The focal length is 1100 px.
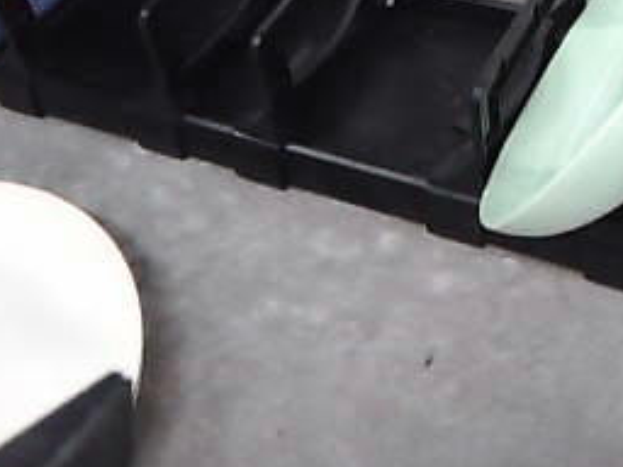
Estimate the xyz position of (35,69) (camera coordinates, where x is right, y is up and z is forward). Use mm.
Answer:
(-121, 73, 492)

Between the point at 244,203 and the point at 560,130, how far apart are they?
0.433 ft

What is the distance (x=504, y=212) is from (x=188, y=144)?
178 mm

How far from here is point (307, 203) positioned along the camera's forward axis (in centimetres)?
44.2

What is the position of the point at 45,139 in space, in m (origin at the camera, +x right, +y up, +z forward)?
(-0.118, 0.042, 0.500)

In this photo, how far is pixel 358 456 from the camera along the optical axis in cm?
36.9

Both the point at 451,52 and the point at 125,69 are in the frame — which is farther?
the point at 125,69

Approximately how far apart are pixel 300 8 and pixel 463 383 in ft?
0.49

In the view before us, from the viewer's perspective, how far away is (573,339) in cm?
37.6

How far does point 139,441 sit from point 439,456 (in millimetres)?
105

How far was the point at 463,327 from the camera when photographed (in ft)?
1.28

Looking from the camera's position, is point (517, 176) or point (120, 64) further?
point (120, 64)

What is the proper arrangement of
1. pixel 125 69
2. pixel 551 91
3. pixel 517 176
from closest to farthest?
pixel 517 176
pixel 551 91
pixel 125 69

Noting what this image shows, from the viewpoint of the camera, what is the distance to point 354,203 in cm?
43.5

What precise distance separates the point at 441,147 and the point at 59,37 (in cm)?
19.1

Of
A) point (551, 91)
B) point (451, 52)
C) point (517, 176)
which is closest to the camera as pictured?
point (517, 176)

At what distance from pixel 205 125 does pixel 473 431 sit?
0.17 metres

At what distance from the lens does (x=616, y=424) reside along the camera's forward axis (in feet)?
1.16

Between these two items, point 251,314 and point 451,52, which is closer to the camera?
point 251,314

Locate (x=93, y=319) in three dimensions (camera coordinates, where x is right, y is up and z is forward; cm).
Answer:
(-8.0, -3.1, 41.9)

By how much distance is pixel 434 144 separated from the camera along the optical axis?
1.445 ft

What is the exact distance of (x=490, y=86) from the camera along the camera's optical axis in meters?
0.36

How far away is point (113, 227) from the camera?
0.46 meters
